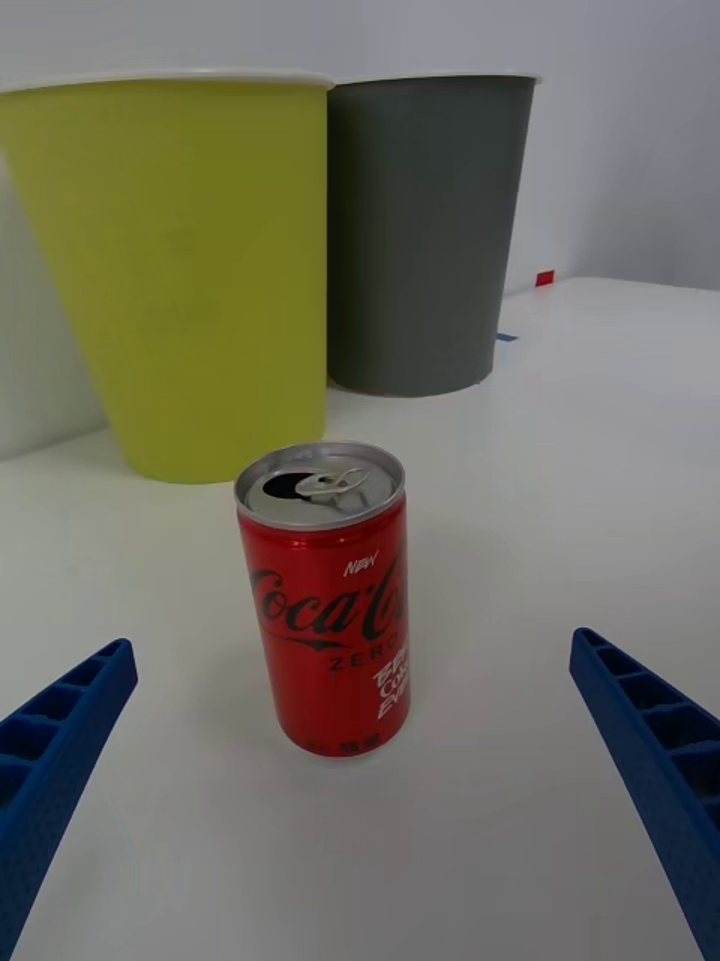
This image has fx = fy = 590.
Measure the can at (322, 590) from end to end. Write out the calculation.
True size ≈ 11.0 cm
Opposite edges: (318, 442), (327, 755)
Size in pixels = sqrt((327 - 318)^2 + (755 - 442)^2) = 313 px
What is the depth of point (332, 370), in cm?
54.0
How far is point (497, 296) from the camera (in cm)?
50.0
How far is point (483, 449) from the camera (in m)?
0.415
